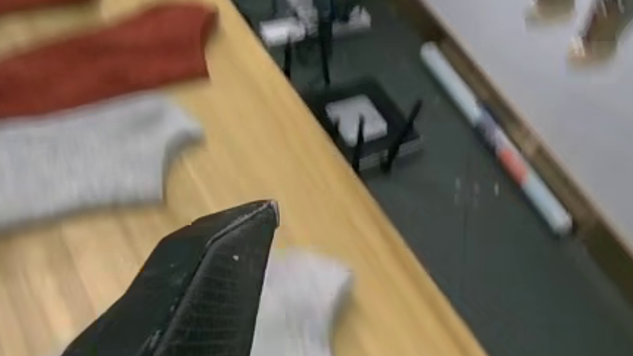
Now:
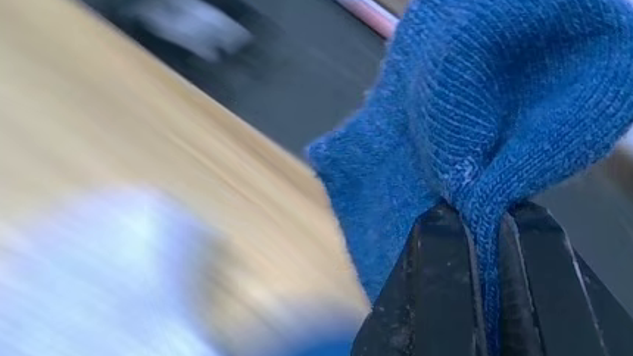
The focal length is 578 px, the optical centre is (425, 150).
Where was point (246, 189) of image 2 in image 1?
[361, 251]
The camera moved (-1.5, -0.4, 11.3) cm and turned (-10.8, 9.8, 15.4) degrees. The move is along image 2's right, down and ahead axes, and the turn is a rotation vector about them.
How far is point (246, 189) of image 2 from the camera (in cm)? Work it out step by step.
Same point in image 1: (361, 251)
Lens distortion: small
With the camera's turn undone = (361, 251) rotated by (10.8, -9.8, -15.4) degrees = (276, 170)
Parallax in x = 276 − 246 = 30 px
Pixels from centre = 276 − 425 = -149 px
Depth = (focal length × move right − pixels from centre × move ahead) ÷ parallax = (578 × (-1.5) − (-149) × 11.3) ÷ 30 = (-867 − (-1683.7)) ÷ 30 = 816.7 ÷ 30 = 27.2 cm
